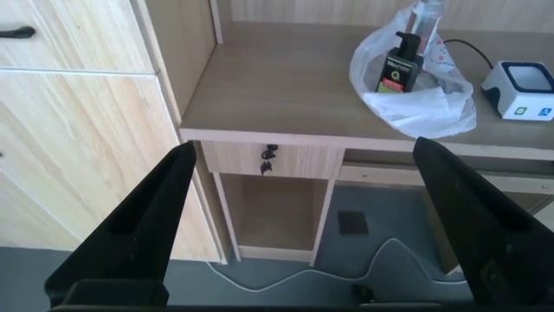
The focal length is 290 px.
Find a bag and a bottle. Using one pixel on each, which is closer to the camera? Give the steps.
Bag: at (431, 113), depth ≈ 46.4 cm
Bottle: at (426, 22), depth ≈ 53.5 cm
Compare the depths: 46.4 < 53.5
Answer: bag
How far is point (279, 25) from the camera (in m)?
0.766
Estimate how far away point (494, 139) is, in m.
0.515
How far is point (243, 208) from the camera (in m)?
0.945
